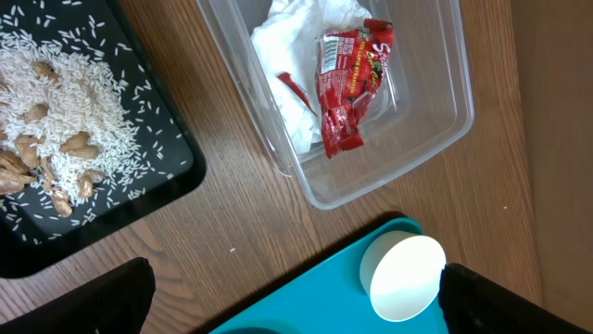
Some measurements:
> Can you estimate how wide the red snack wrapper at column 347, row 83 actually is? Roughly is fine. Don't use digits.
sixty-one millimetres
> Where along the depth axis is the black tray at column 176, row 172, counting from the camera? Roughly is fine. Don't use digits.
two hundred ninety-nine millimetres
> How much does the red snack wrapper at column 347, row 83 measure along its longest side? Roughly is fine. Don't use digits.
one hundred twelve millimetres
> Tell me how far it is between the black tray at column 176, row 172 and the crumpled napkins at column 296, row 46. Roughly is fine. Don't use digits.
one hundred sixty-nine millimetres
